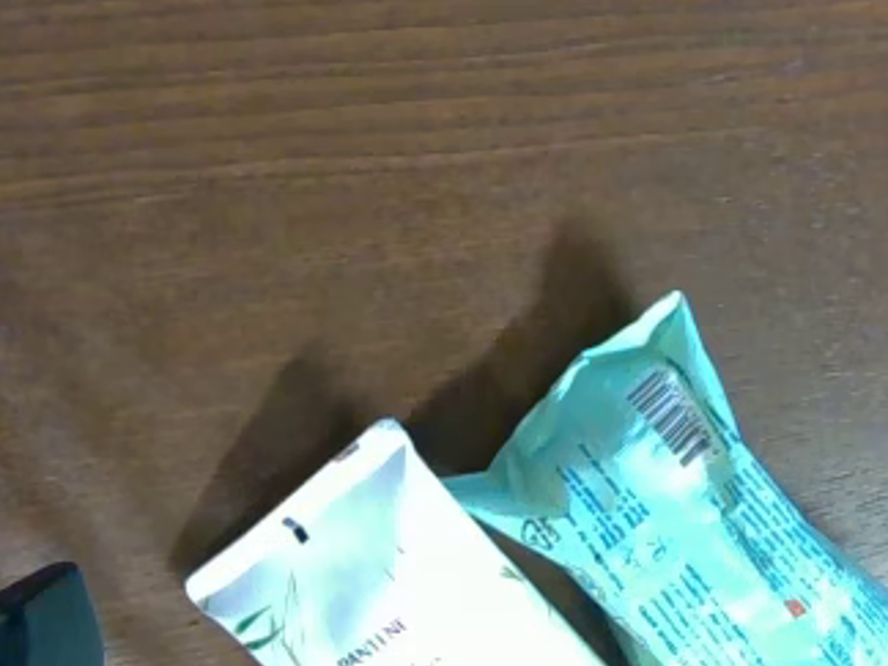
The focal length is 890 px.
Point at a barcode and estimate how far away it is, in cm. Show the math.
Location: (661, 401)
Edges: (645, 379), (705, 454)
Size in pixels = sqrt((705 - 645)**2 + (454 - 379)**2) = 96 px
Physical size ~ 2.4 cm
Distance = focal length * physical size / size in pixels = 890 * 2.4 / 96 = 22.2 cm
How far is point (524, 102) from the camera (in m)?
0.23
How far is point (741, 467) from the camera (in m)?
0.22
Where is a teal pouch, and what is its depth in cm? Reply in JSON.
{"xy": [623, 486], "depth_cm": 21.5}
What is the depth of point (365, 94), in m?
0.23
